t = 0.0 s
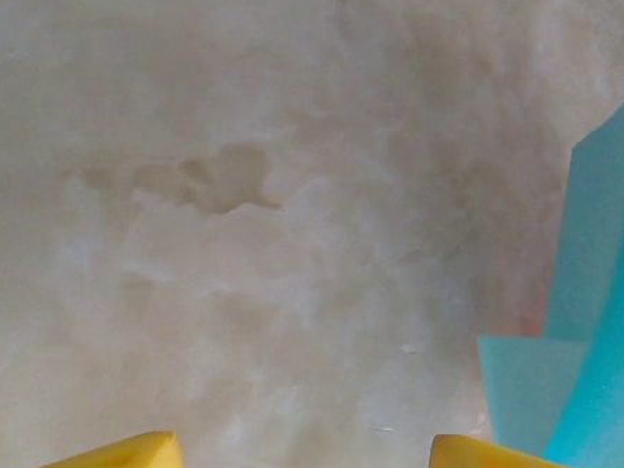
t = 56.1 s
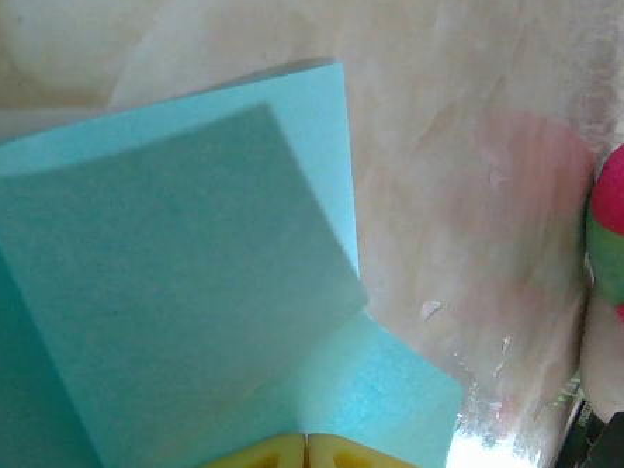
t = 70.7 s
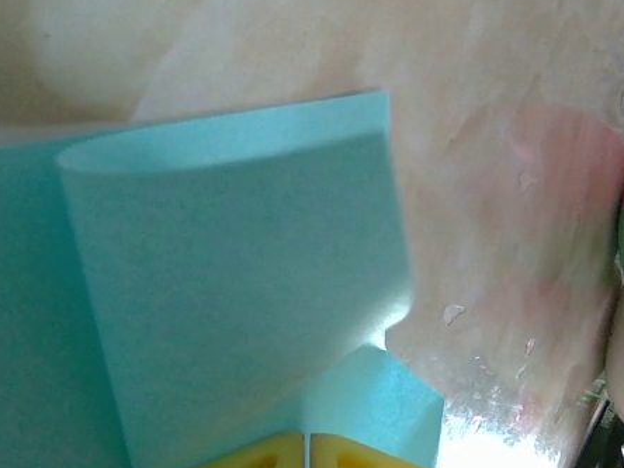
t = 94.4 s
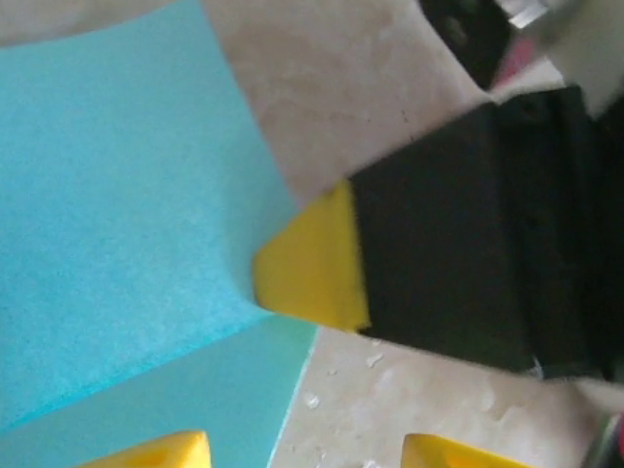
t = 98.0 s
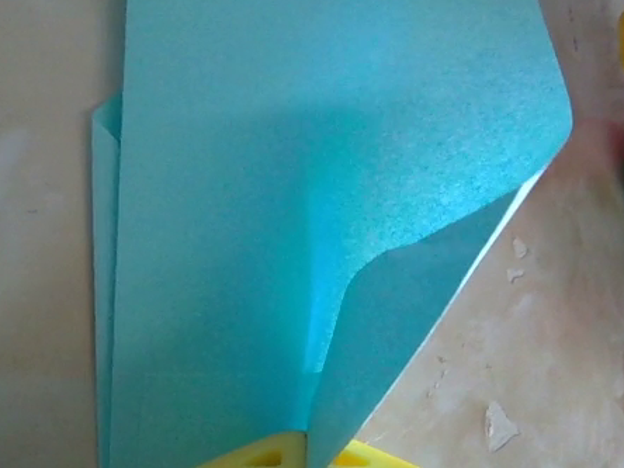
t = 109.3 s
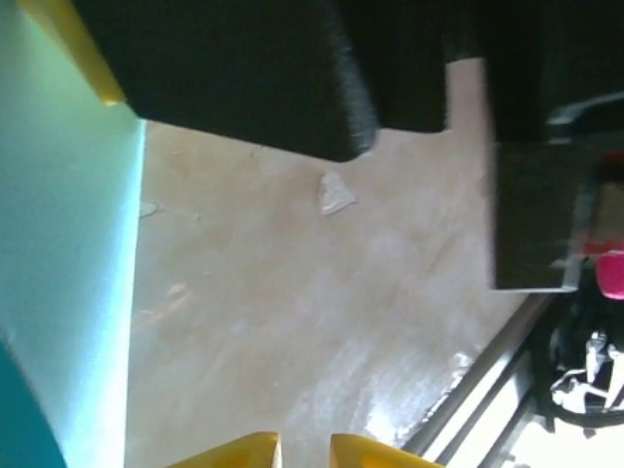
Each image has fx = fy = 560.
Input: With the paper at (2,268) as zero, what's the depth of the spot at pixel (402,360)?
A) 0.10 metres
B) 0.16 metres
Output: A
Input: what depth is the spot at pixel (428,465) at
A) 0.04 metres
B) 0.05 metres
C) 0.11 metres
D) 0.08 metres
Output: D
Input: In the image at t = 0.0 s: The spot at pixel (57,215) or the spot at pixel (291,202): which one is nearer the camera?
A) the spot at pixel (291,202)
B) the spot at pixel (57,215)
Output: B
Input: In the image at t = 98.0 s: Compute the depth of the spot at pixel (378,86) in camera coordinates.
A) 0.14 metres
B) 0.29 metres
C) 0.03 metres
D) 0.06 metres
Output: A
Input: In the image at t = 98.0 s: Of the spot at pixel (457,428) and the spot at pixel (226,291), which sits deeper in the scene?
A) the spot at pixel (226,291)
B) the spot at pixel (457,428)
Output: B
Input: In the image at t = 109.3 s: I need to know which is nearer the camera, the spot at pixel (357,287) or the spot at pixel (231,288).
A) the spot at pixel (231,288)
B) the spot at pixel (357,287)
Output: A
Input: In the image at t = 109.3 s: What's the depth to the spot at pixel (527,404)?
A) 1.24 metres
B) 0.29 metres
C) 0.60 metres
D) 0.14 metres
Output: B
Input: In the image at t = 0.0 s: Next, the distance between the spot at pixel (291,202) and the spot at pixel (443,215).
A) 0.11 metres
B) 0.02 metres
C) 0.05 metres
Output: A
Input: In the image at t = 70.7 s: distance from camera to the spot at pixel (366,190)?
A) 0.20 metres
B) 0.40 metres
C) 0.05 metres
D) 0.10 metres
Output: D
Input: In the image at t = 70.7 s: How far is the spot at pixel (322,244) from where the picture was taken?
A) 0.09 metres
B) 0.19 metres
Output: A
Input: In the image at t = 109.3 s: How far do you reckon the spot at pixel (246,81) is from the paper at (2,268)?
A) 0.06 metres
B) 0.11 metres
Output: A
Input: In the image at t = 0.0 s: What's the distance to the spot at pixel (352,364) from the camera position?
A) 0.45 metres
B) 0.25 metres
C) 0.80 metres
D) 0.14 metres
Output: B
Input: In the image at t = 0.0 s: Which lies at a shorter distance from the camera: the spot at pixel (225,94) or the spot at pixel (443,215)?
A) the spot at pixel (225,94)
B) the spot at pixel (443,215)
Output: A
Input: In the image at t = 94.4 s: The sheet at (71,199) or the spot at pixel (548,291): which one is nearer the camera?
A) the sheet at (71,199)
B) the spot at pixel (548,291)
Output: B
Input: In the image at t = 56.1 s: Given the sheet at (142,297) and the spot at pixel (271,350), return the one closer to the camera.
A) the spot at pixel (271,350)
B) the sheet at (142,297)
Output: B
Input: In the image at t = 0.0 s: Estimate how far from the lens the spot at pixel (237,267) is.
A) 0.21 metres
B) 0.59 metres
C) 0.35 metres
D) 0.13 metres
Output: A
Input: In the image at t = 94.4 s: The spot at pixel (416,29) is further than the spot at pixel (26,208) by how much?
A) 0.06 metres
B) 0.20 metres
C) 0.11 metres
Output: B
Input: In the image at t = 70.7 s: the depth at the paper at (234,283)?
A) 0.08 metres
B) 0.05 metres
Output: A
